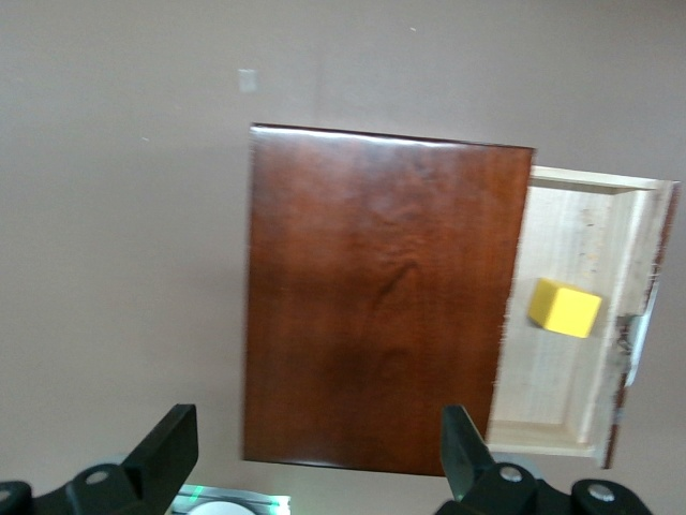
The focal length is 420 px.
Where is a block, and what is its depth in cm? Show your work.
Location: (563, 308)
Opposite edges: (555, 332), (571, 285)
Span in pixels = √((571 - 555)² + (332 - 285)²) = 50 px
Actual span ≈ 5.3 cm
Depth = focal length × actual span / span in pixels = 420 × 5.3 / 50 = 44.5 cm
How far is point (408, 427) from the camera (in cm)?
42.6
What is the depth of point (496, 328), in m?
0.403
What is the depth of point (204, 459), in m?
0.678
